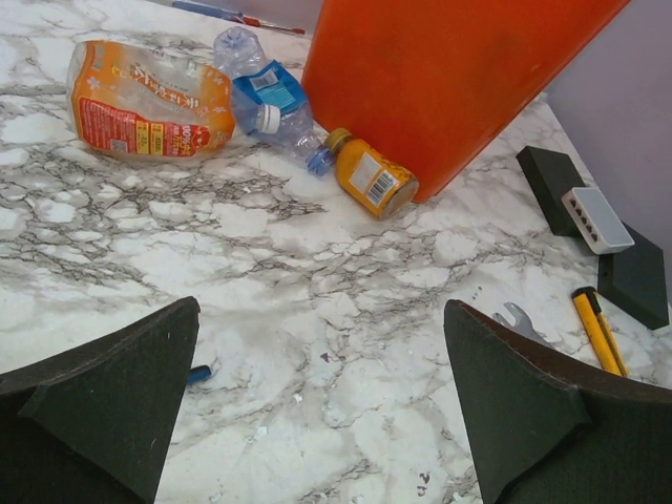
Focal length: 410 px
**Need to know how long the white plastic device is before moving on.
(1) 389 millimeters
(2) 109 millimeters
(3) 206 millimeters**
(2) 109 millimeters

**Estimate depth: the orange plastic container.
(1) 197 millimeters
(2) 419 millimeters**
(2) 419 millimeters

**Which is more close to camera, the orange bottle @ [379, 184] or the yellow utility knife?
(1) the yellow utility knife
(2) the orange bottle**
(2) the orange bottle

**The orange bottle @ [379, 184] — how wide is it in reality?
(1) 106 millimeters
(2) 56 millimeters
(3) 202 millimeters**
(2) 56 millimeters

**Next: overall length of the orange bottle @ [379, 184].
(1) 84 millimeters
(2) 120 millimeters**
(2) 120 millimeters

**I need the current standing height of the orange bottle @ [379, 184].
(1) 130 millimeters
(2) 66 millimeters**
(2) 66 millimeters

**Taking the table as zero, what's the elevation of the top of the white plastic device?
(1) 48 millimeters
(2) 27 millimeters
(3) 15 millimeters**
(1) 48 millimeters

